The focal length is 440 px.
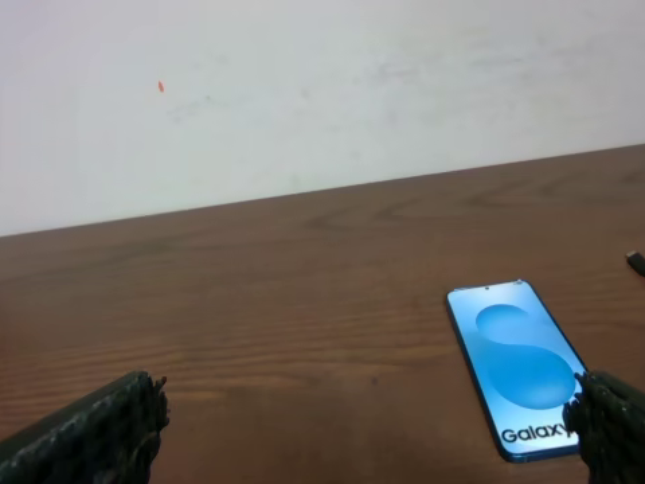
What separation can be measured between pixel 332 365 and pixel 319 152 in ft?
1.150

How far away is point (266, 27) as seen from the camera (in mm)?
540

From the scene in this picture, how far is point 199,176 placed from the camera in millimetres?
629

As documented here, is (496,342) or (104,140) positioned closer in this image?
(496,342)

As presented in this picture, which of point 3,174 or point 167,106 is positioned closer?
point 167,106

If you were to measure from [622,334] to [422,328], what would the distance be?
0.151m

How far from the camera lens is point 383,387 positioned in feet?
1.013

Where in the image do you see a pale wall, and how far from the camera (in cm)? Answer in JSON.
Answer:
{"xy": [332, 81], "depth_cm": 56.7}

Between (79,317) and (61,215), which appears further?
(61,215)

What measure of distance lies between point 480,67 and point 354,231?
27.8 cm

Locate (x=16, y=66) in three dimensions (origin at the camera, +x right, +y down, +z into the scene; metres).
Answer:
(-0.374, -0.216, 0.569)

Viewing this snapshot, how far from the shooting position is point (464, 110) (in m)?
0.580

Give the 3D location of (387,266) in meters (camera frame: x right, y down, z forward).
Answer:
(0.066, 0.025, 0.438)

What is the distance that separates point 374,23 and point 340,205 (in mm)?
229

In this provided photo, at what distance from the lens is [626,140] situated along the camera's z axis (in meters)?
0.598

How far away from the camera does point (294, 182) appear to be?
2.073 ft

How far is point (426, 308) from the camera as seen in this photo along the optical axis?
373 mm

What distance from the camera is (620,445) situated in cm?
7.1
